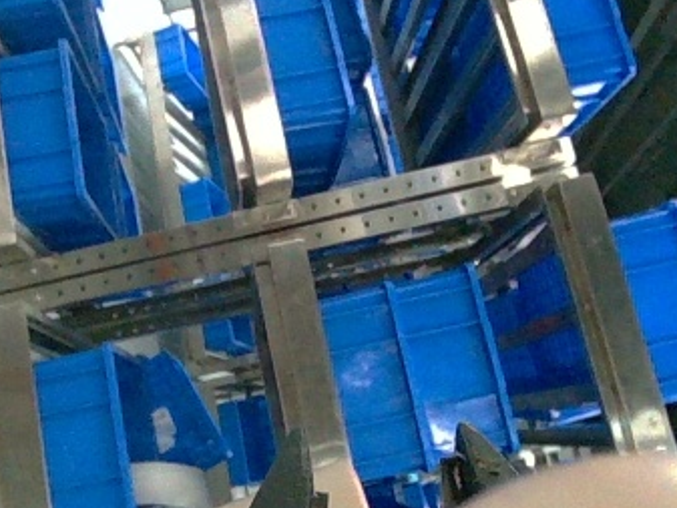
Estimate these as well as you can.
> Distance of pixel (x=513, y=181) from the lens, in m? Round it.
Approximately 1.6 metres
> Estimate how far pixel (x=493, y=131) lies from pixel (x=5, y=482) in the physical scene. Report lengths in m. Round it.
Approximately 1.2 metres
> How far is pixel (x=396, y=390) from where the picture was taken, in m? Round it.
Approximately 1.5 metres
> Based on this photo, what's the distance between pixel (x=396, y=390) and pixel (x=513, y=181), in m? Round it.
Approximately 0.5 metres
